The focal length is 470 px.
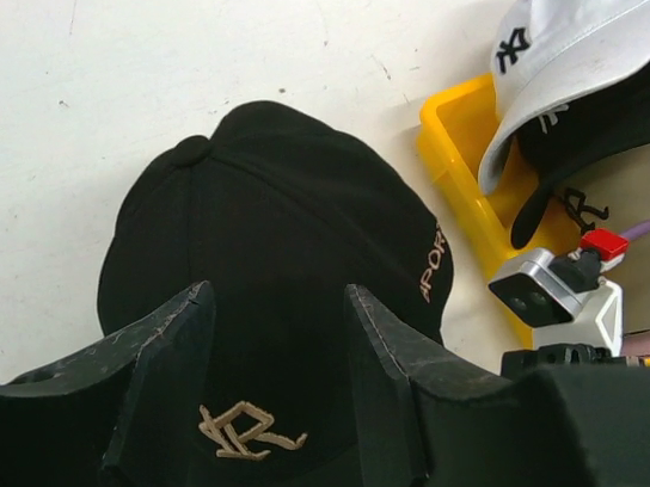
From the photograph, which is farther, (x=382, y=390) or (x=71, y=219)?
(x=71, y=219)

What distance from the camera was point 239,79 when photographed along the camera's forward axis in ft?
1.503

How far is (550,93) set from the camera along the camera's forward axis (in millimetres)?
313

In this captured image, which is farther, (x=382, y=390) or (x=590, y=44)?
(x=590, y=44)

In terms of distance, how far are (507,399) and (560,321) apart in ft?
0.841

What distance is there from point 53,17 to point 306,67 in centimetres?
25.4

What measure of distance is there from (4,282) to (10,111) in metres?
0.159

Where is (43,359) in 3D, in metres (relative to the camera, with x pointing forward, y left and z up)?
(0.368, 0.231, -0.096)

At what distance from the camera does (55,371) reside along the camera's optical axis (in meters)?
0.077

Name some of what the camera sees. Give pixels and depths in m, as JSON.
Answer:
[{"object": "yellow tray", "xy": [453, 148], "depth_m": 0.411}]

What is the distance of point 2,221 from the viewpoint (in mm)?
386

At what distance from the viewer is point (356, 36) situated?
1.620 feet

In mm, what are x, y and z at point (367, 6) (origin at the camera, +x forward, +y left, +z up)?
(505, -45, 255)

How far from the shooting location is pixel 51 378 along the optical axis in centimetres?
7.2

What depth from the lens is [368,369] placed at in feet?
0.335

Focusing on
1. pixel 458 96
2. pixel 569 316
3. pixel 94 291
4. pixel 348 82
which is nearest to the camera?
pixel 569 316

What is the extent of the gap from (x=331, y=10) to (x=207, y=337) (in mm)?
451

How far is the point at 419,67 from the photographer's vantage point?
0.499m
